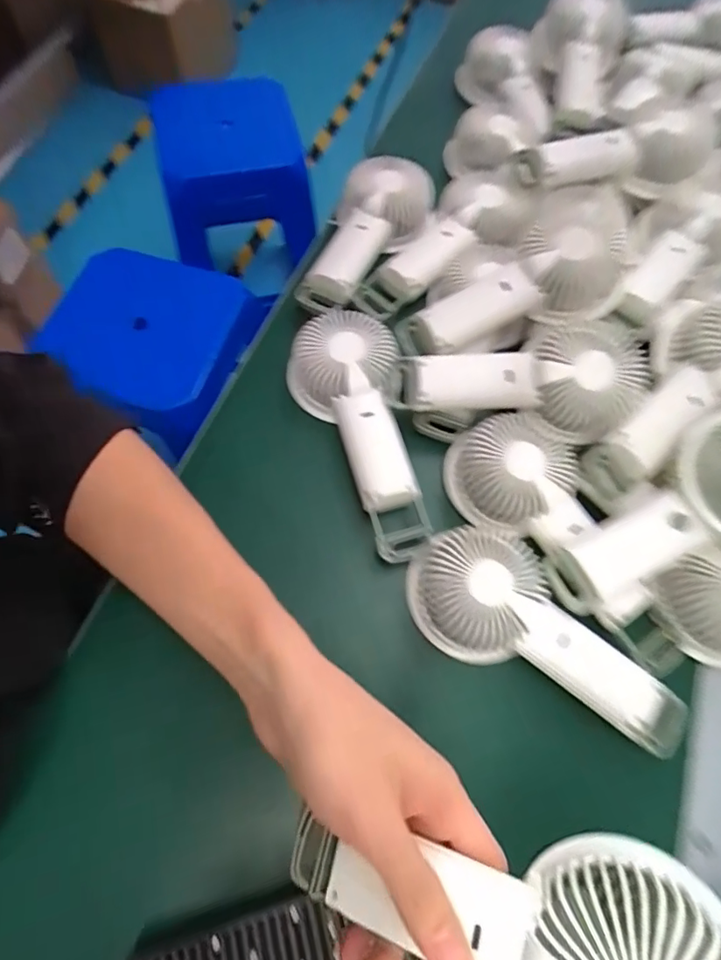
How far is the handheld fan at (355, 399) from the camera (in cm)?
37.7
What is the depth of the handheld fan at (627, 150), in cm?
44.2
